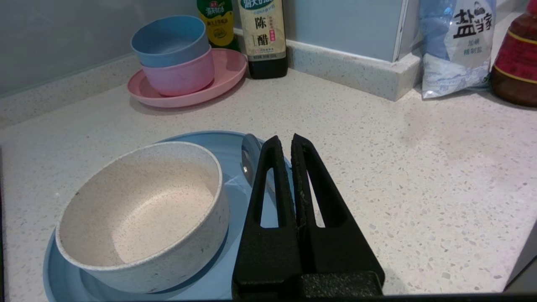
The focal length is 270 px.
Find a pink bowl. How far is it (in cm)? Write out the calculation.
Pixel: (178, 80)
Endpoints: (150, 83), (214, 67)
Span in pixels = sqrt((214 - 150)**2 + (83 - 67)**2) = 66 px
True span ~ 10.0 cm
Distance from the camera = focal length * true span / span in pixels = 270 * 10.0 / 66 = 40.9 cm
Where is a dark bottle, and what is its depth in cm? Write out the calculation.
Pixel: (256, 22)
Endpoints: (244, 40), (285, 36)
Span in pixels = sqrt((285 - 244)**2 + (40 - 36)**2) = 41 px
True span ~ 6.2 cm
Distance from the camera = focal length * true span / span in pixels = 270 * 6.2 / 41 = 40.8 cm
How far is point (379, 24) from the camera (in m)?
0.334
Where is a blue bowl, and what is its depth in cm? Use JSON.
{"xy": [170, 41], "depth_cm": 44.6}
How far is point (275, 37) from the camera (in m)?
0.408
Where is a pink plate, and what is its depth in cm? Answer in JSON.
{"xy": [230, 60], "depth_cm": 49.8}
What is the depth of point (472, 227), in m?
0.203
